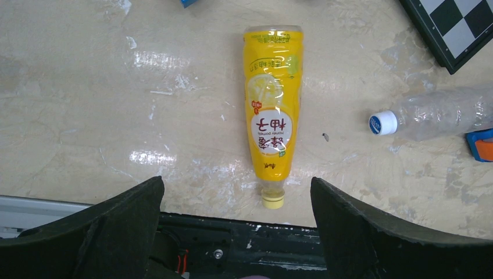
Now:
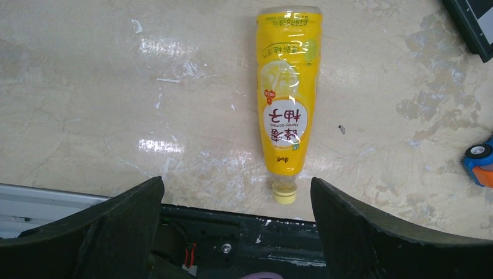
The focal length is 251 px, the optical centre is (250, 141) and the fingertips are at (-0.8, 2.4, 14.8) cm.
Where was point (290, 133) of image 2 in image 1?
[276, 141]
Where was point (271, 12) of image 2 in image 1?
[256, 30]
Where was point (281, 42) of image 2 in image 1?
[266, 57]
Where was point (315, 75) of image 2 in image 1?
[298, 87]
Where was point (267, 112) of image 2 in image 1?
[255, 121]
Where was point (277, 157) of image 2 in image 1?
[265, 164]
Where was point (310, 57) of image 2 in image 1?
[293, 70]
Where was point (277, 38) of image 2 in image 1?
[262, 54]
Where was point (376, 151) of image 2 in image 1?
[358, 157]
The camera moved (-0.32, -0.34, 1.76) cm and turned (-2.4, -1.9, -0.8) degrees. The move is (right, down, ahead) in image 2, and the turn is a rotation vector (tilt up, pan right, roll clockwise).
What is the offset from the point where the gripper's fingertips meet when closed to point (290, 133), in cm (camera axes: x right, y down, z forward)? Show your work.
In image 1: (276, 141)
Lens distortion: small
With the camera's turn undone = (276, 141) rotated by (2.4, 1.9, 0.8) degrees = (285, 131)
Disparity in x = 285 - 290 = -5 px, too small to triangulate
Depth by eye ≈ 26.4 cm
Right of the camera = (x - centre x) × depth / focal length = (290 - 250) × 26.4 / 251 = 4.2 cm
Down from the camera = (y - centre y) × depth / focal length = (133 - 141) × 26.4 / 251 = -0.8 cm
Offset = (right, down, depth) - fingertips = (4.2, -0.8, 26.4) - (-0.8, 2.4, 14.8) = (5.0, -3.2, 11.6) cm
Between the fingers? no
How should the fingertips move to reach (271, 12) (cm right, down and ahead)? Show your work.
In image 1: (256, 30)
Lens distortion: small
With the camera's turn undone = (256, 30) rotated by (2.4, 1.9, 0.8) degrees = (266, 17)
Disparity in x = 266 - 271 = -5 px, too small to triangulate
Depth by eye ≈ 22.7 cm
Right of the camera = (x - centre x) × depth / focal length = (271 - 250) × 22.7 / 251 = 1.9 cm
Down from the camera = (y - centre y) × depth / focal length = (12 - 141) × 22.7 / 251 = -11.7 cm
Offset = (right, down, depth) - fingertips = (1.9, -11.7, 22.7) - (-0.8, 2.4, 14.8) = (2.7, -14.1, 7.9) cm
Between the fingers? no
